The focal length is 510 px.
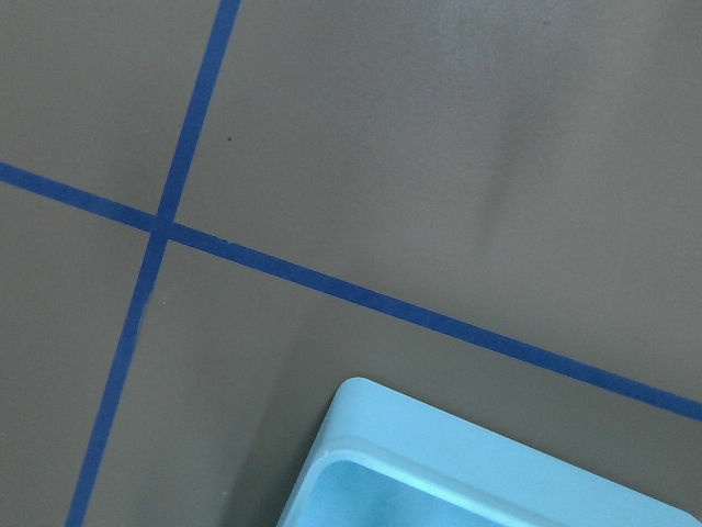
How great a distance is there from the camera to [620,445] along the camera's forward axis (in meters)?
0.301

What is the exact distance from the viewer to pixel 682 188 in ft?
0.922

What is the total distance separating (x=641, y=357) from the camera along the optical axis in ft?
0.963

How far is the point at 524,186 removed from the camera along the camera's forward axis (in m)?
0.284

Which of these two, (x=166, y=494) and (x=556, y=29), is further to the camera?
(x=166, y=494)

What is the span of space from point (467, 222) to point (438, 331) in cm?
6.5

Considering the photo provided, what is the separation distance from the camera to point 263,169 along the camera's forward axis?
11.38 inches

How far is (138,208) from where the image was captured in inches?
11.64

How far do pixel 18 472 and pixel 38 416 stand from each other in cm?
4.2

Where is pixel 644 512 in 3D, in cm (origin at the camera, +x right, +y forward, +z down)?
(16.0, 27.4, 13.7)

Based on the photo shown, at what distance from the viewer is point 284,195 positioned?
290 mm

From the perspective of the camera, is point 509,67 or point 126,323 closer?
point 509,67

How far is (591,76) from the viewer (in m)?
0.275

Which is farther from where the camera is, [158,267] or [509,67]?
[158,267]

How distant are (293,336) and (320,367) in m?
0.025

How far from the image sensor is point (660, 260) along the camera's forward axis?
0.286 m

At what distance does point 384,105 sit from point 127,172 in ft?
0.500

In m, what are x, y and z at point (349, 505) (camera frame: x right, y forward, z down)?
(-0.001, 0.310, 0.149)

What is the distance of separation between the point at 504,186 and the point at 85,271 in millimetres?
250

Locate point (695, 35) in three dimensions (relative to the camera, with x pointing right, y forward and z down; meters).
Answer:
(0.186, 0.271, -0.122)

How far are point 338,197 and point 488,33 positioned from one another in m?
0.120
